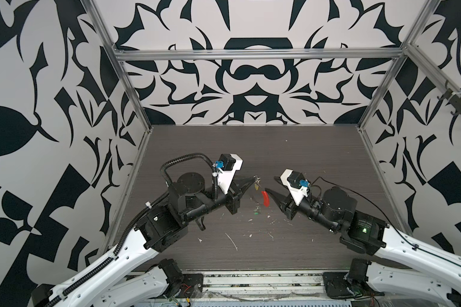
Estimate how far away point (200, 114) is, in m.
1.221
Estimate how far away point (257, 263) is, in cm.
79.8
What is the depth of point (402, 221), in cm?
94.7
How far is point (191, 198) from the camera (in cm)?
45.2
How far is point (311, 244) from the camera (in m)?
0.844
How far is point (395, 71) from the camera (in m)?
1.000
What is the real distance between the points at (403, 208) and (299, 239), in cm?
48.5
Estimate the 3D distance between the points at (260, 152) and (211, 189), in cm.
61.4
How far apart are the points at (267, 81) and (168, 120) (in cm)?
58.4
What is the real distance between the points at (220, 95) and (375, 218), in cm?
85.2
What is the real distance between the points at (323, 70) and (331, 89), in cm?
12.9
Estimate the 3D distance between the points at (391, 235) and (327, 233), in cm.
41.2
